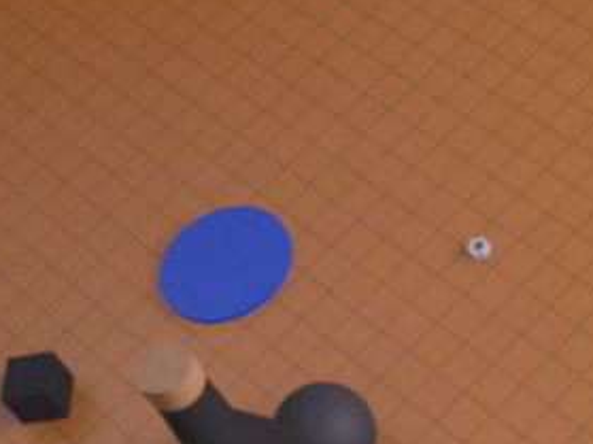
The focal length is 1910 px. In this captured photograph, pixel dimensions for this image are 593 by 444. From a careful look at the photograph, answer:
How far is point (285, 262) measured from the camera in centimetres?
133.7

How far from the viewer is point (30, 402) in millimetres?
1310

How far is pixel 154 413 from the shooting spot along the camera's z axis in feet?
4.275

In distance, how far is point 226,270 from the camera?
1.351 meters

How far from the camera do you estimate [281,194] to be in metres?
1.381

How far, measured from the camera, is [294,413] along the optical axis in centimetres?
118.2

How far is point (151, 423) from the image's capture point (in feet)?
4.259
